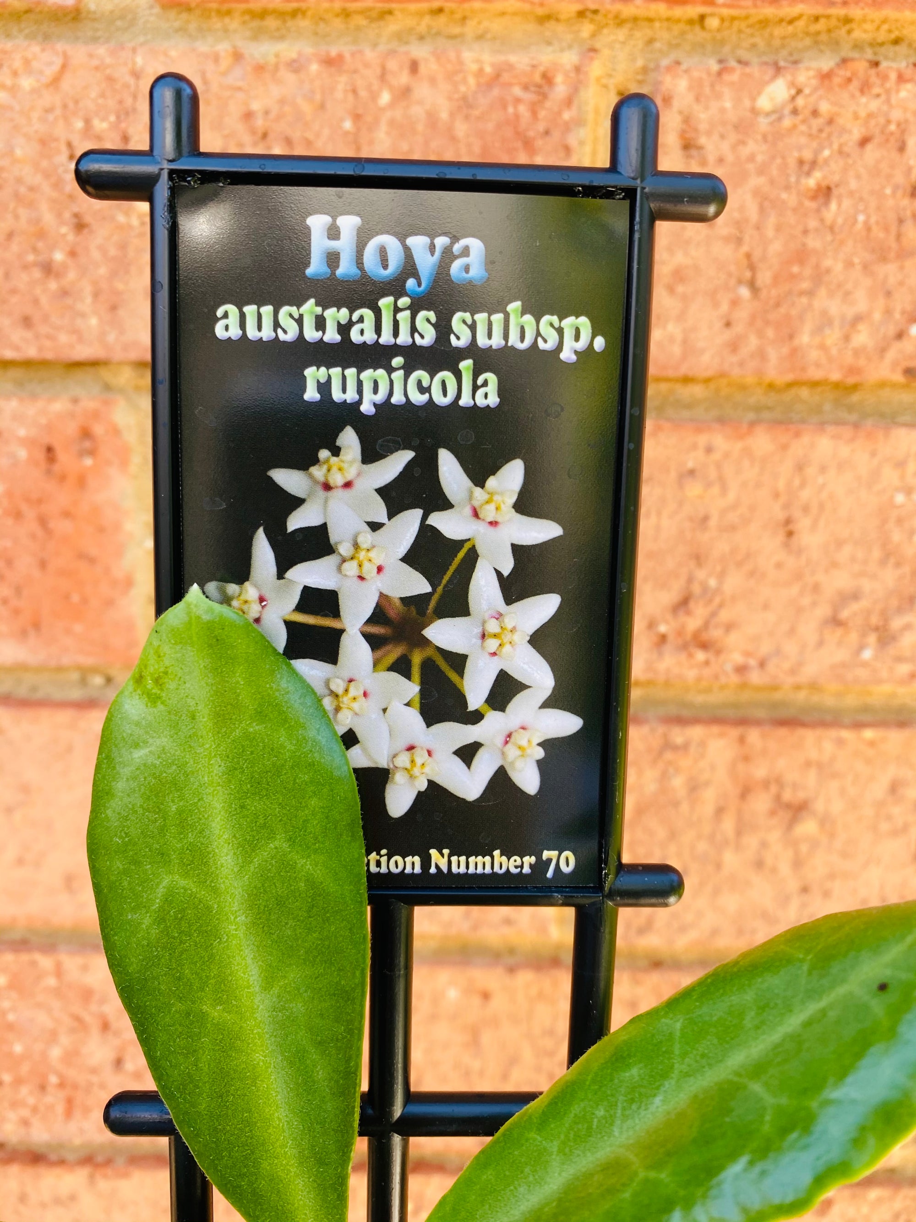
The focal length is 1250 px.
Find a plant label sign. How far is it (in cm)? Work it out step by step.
Pixel: (418, 494)
Endpoints: (350, 186), (506, 890)
Apparent size = √((506 - 350)² + (890 - 186)²) = 721 px
Physical size ≈ 14.3 cm
Distance from the camera = focal length · physical size / apparent size = 1250 · 14.3 / 721 = 24.8 cm
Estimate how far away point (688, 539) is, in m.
0.328
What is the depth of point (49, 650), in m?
0.331
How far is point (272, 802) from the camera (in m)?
0.227
